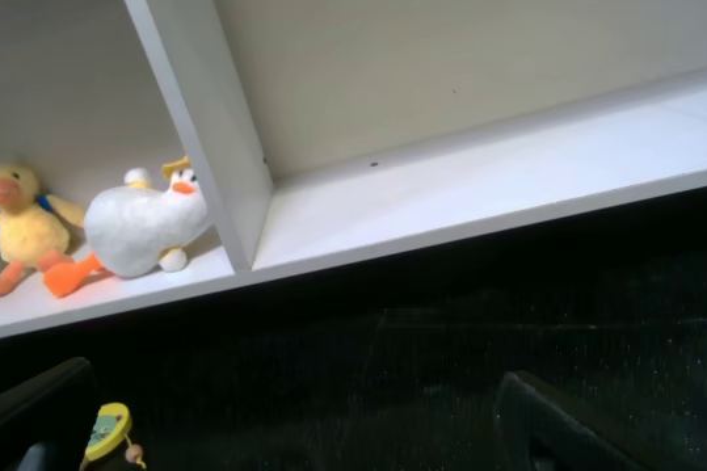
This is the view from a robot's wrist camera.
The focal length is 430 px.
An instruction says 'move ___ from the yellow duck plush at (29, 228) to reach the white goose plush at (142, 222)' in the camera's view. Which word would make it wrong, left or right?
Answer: Left
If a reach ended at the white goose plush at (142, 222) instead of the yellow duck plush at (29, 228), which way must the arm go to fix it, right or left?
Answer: Left
